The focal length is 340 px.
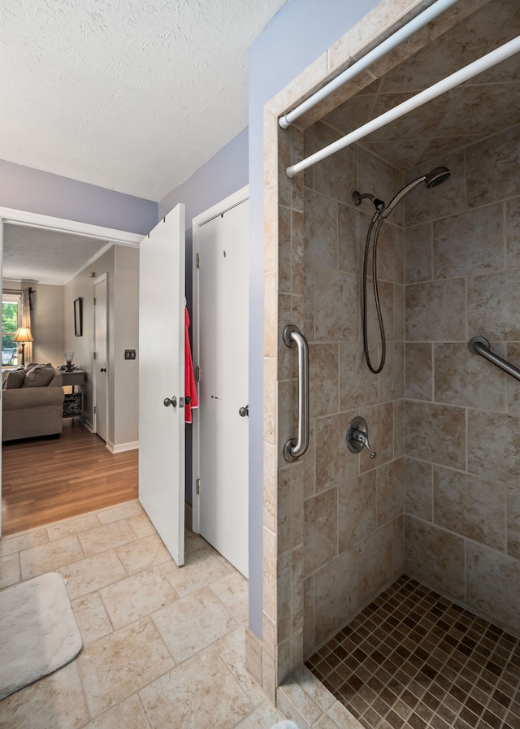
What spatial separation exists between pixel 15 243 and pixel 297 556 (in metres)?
5.06

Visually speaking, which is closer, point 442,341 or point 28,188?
point 442,341

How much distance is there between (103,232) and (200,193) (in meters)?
0.80

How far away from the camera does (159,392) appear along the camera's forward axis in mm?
2213

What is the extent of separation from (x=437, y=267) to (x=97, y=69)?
1.76 metres

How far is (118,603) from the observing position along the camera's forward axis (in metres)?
1.70

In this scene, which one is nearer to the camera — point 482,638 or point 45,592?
point 482,638

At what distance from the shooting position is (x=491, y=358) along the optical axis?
147 cm

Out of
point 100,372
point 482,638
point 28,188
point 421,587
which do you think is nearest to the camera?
point 482,638

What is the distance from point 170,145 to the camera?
2.03 m

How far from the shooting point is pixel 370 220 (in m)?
1.56

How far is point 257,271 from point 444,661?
1651 mm

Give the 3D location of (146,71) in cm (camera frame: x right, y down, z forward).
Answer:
(-48, -125, 147)

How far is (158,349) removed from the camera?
2.22m

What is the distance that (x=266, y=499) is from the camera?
1188 mm

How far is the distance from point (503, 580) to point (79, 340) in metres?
6.34

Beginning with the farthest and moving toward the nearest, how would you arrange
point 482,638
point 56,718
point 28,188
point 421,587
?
point 28,188 > point 421,587 > point 482,638 > point 56,718

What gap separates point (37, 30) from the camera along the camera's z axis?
4.19ft

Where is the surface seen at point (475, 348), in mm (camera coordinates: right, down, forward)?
(960, -72, 1530)

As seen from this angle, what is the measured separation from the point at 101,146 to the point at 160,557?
97.1 inches

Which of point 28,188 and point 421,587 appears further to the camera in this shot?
point 28,188

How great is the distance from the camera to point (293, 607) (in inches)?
48.1

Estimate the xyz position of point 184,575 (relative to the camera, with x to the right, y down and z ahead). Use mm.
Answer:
(-420, 1167, 1900)
